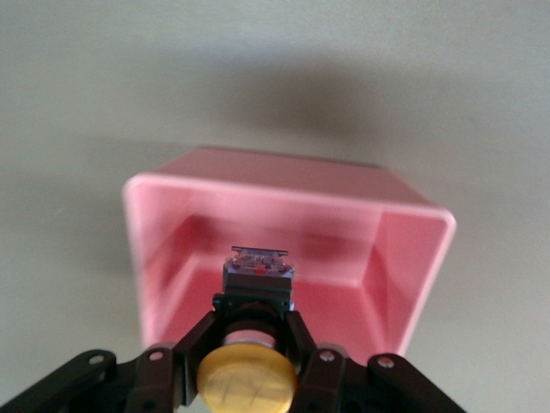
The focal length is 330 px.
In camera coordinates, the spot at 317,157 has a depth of 212 mm.
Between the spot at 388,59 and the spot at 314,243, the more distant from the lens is the spot at 314,243.
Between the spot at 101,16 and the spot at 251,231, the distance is 154 mm.
